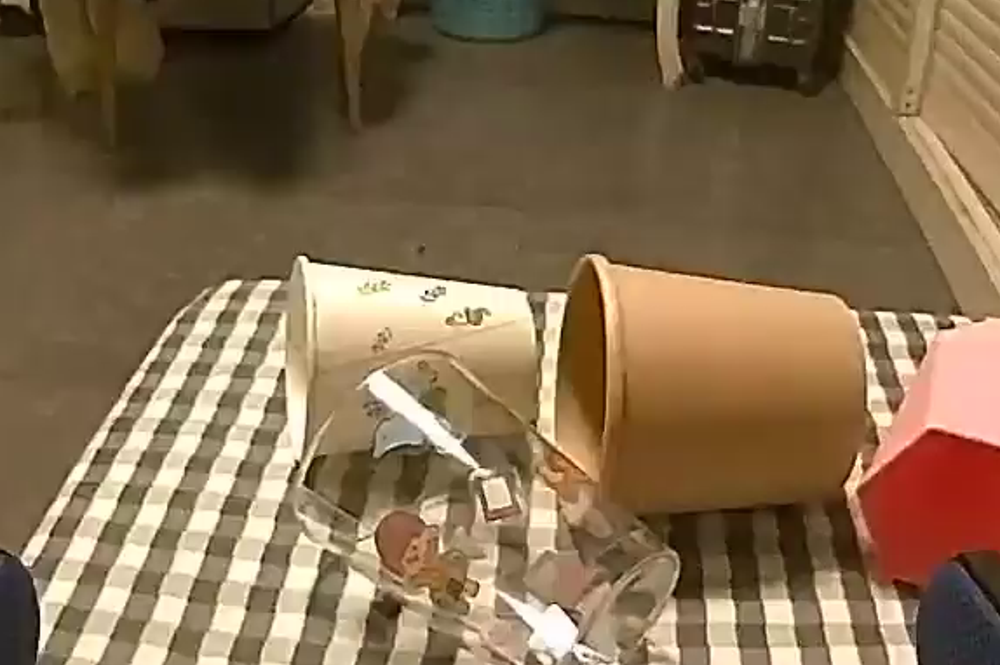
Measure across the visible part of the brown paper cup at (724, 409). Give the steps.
True size: about 7.5 cm
Edge pixels: (722, 280), (726, 510)
Size in the image = sqrt((726 - 722)^2 + (510 - 280)^2) = 230 px
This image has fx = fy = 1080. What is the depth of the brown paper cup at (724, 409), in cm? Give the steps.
Distance = focal length * true size / size in the image = 1080 * 7.5 / 230 = 35.2 cm
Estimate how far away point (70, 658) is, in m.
0.29
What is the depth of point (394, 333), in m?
0.36
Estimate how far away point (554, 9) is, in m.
2.67
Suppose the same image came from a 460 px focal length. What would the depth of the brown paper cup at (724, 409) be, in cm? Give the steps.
Distance = focal length * true size / size in the image = 460 * 7.5 / 230 = 15.0 cm
